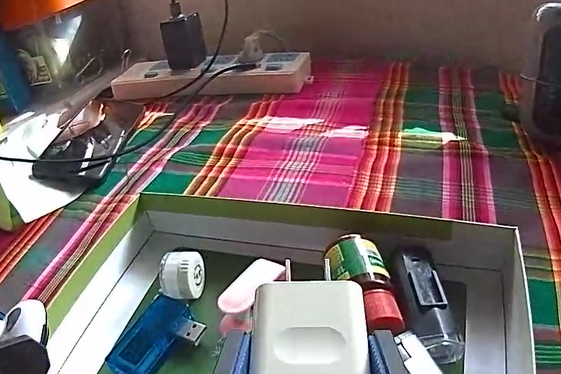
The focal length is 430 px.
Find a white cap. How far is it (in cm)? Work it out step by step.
Location: (182, 273)
Endpoints: (181, 251), (181, 300)
Apparent size = 300 - 251 = 49 px
Physical size ≈ 2.7 cm
Depth = focal length · physical size / apparent size = 430 · 2.7 / 49 = 23.7 cm
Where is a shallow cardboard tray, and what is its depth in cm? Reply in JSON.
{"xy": [514, 325], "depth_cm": 19.4}
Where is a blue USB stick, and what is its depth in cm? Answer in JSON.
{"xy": [149, 336], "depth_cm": 21.0}
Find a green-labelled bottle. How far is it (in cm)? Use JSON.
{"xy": [354, 259], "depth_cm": 21.5}
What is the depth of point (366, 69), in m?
0.501
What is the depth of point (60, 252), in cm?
29.1
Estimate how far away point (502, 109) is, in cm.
40.6
